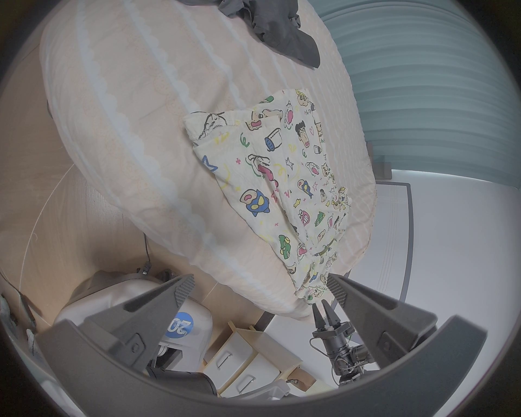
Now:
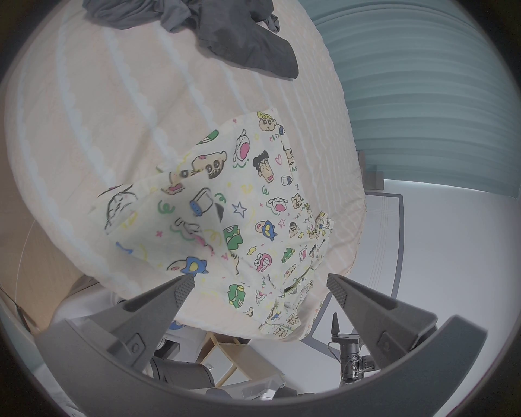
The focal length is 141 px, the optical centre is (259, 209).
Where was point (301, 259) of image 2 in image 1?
[329, 226]
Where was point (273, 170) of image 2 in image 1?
[309, 138]
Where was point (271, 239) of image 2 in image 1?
[310, 196]
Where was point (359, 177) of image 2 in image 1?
[369, 164]
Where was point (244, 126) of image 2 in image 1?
[288, 97]
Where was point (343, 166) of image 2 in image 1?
[355, 152]
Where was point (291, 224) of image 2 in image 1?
[321, 190]
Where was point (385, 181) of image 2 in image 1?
[393, 171]
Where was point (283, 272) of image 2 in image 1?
[316, 235]
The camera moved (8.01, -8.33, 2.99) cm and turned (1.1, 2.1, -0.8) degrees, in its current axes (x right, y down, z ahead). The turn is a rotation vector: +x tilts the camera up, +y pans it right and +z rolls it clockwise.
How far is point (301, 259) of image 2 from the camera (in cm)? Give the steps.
Match in image 1: (329, 226)
Lens distortion: small
With the camera's turn undone = (329, 226) rotated by (-1.1, -2.1, 0.8) degrees = (323, 229)
Disparity in y = 229 - 259 = -30 px
Pixels from centre = 229 - 209 = 20 px
Depth = (focal length · move down - pixels from centre · move ahead) / disparity = (141 · (-8.33) - 20 · 2.99) / (-30) = (-1174.53 - 59.8) / (-30) = -1234.33 / (-30) = 41.1 cm
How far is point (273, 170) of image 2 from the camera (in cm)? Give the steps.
Match in image 1: (309, 138)
Lens distortion: too large to triangulate
Depth by eye ≈ 28.3 cm
